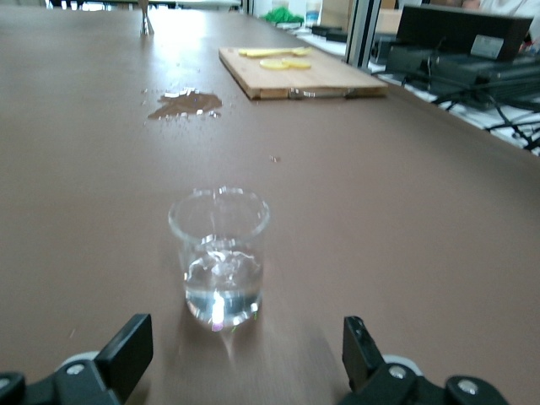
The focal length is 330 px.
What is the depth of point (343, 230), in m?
0.245
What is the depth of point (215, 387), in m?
0.147
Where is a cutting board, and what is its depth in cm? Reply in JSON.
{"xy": [331, 78], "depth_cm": 56.1}
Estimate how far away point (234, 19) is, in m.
1.414
